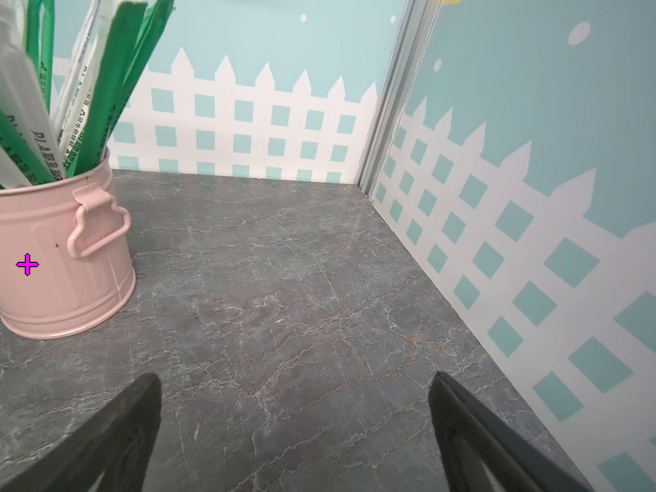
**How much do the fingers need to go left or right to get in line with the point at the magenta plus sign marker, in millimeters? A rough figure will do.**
left 163 millimeters

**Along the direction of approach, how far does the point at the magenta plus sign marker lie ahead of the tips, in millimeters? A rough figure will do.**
approx. 78 millimeters

